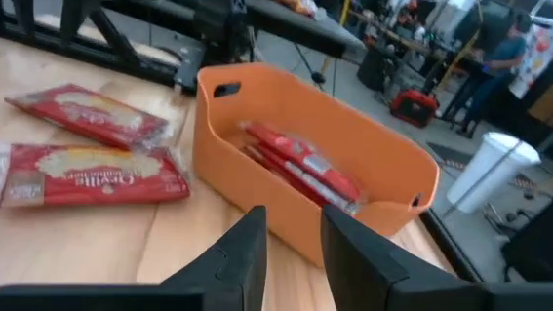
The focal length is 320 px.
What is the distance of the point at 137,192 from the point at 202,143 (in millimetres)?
87

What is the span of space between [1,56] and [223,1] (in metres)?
0.34

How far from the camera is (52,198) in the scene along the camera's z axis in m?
0.27

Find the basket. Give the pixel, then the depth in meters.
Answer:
(318, 171), 0.376 meters

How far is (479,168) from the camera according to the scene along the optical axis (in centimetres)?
230.5

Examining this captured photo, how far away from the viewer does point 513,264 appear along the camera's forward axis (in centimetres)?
195.8

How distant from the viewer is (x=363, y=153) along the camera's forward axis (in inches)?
17.03

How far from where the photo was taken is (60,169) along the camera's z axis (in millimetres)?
299

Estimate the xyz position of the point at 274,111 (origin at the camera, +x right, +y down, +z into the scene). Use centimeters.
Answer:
(-0.3, -6.7, 48.7)

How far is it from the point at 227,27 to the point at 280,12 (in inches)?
15.68

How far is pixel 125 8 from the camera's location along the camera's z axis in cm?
78.7

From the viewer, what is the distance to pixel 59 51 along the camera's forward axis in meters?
0.52

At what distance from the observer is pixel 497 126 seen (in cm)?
433.9

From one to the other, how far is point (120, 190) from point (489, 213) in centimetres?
289.2

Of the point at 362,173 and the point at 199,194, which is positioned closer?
the point at 199,194

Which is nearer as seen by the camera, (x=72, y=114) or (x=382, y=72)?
(x=72, y=114)

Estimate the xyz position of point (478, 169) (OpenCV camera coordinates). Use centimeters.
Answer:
(146.3, 10.0, 231.2)
